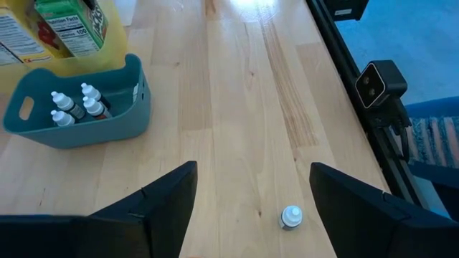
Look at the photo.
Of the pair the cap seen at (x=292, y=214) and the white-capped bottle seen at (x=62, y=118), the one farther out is the white-capped bottle.
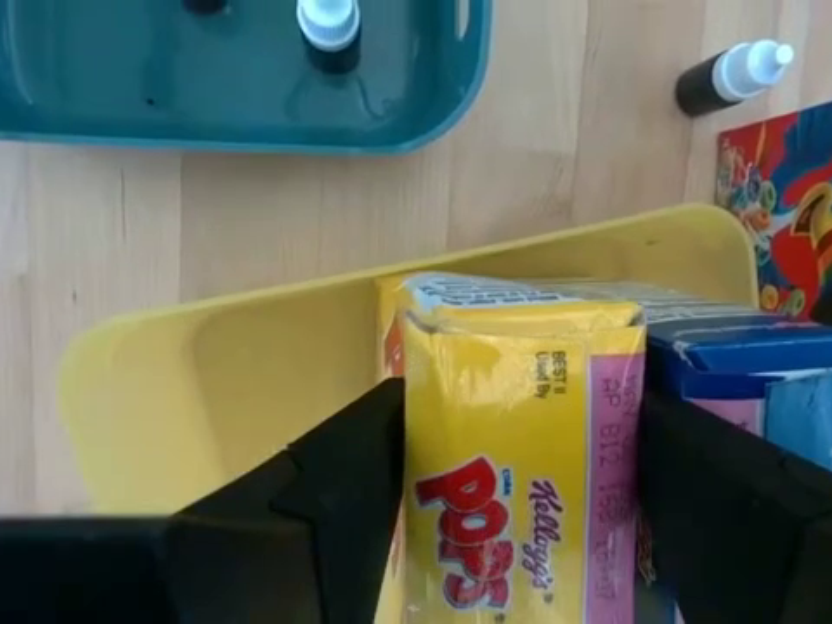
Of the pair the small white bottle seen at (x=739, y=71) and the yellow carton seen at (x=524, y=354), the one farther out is the small white bottle.
